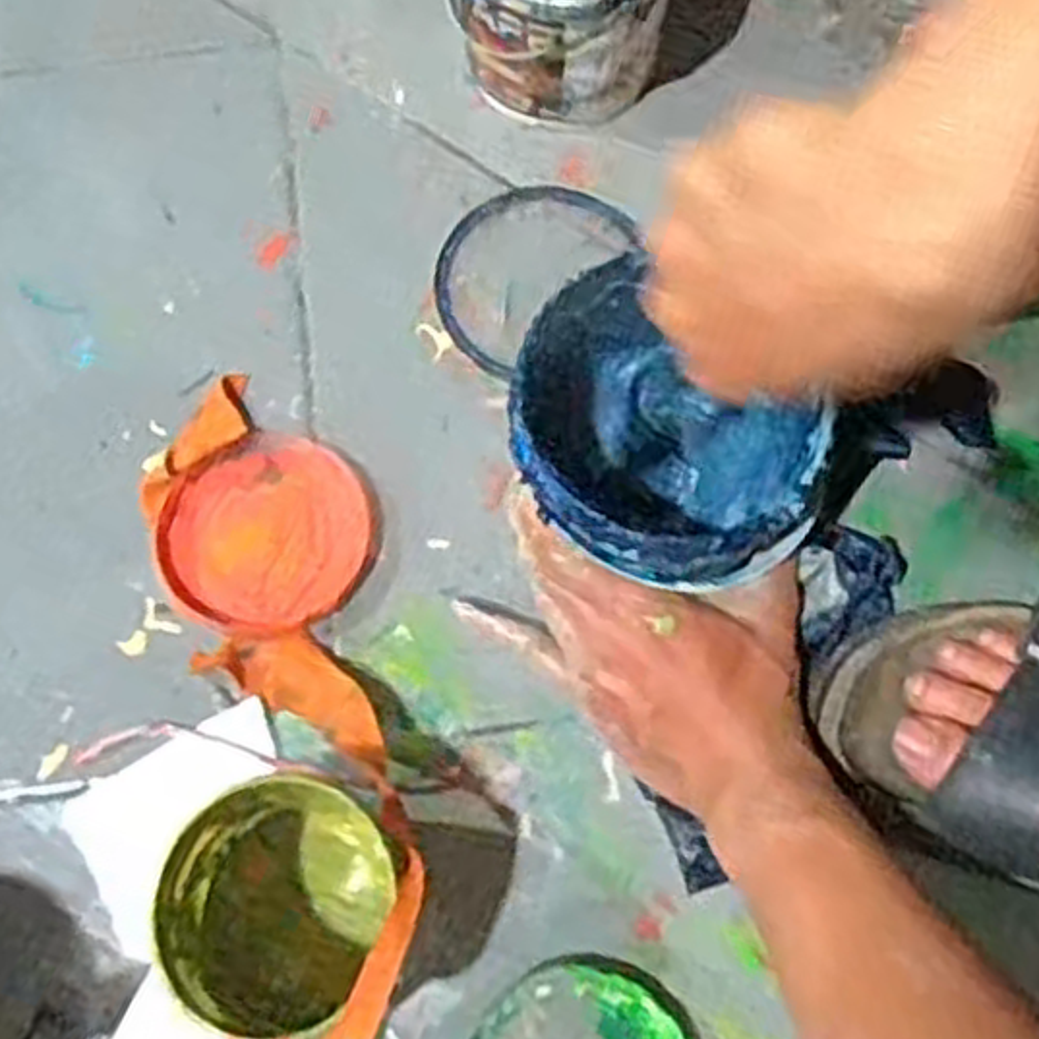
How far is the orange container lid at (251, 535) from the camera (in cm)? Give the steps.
Endpoints: (152, 534), (379, 534)
Physical size ≈ 10.8 cm
Size in the image = 379 - 152 = 227 px
Focal length ≈ 1240 px
Distance = focal length × physical size / size in the image = 1240 × 10.8 / 227 = 59.0 cm
